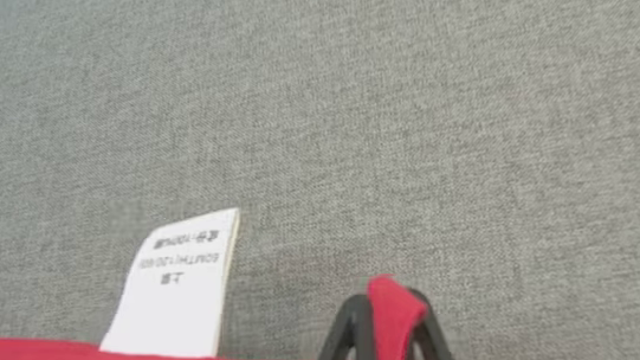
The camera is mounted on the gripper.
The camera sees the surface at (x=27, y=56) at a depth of 27 centimetres.
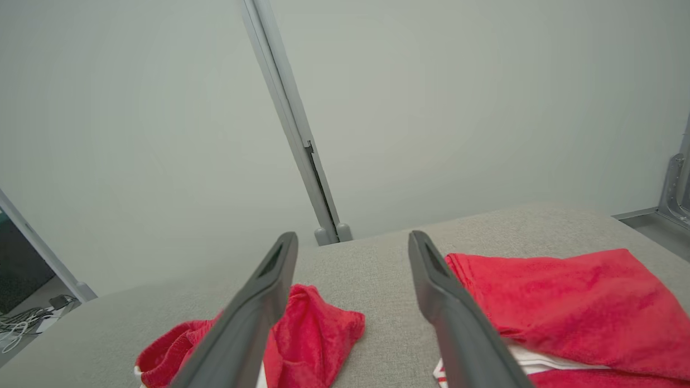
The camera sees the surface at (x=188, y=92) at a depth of 73 centimetres.
